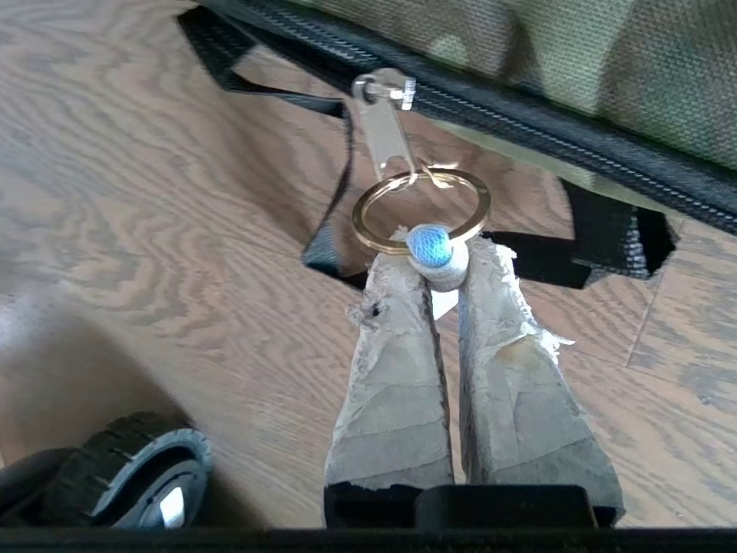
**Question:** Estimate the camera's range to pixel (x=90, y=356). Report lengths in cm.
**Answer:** approx. 56.4 cm

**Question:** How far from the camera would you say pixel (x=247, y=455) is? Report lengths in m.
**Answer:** approx. 0.498 m

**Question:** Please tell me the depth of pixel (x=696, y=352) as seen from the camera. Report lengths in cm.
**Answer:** approx. 26.4 cm

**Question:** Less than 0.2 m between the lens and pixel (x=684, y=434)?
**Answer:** nope

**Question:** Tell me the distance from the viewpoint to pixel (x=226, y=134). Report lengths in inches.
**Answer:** approx. 14.4 in

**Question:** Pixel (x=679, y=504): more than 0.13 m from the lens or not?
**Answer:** yep

